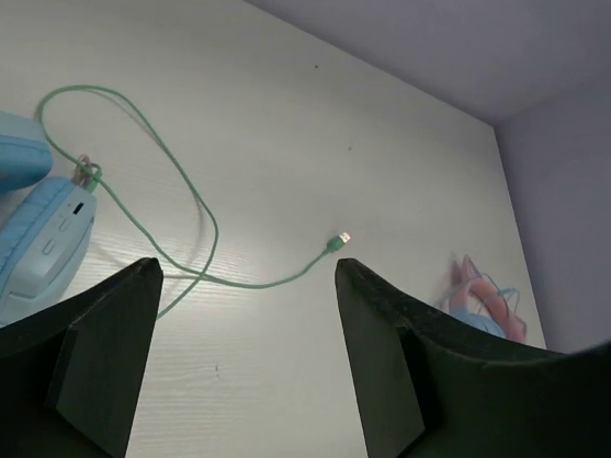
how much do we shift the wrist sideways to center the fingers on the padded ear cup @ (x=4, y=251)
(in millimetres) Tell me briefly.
Something like 158 millimetres to the left.
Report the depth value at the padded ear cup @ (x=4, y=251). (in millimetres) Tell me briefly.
Looks like 271 millimetres.
